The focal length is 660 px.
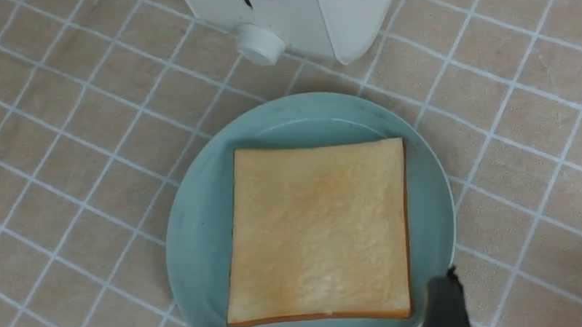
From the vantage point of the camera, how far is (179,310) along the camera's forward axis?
431 millimetres

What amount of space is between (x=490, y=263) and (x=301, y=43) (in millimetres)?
188

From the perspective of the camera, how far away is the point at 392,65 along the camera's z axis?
1.540 ft

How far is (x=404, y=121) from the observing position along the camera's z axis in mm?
430

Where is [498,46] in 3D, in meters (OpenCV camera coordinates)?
(0.147, -0.083, 0.457)

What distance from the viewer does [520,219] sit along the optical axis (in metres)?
0.412

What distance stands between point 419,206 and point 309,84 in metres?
0.126

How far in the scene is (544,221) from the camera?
407 mm

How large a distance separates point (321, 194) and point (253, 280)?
0.068 metres

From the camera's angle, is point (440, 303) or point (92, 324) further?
point (92, 324)

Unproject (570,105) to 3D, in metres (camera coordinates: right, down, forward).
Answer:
(0.188, -0.039, 0.429)

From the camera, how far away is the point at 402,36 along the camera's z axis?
47.5 cm

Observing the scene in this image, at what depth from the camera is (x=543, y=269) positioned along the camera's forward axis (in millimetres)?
397

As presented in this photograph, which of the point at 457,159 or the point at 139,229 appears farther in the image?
the point at 139,229

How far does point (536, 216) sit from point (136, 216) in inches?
10.92

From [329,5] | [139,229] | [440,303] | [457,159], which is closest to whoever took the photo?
[440,303]

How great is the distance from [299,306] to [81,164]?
213mm

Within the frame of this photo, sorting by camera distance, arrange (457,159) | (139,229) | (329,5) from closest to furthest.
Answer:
(329,5) → (457,159) → (139,229)

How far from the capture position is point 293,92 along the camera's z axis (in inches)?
19.11

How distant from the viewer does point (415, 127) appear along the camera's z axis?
448mm

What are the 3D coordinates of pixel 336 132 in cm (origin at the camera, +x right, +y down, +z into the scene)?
(3.2, -2.2, 45.5)

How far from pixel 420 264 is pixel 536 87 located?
0.148 metres

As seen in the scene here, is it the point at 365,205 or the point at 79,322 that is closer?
the point at 365,205
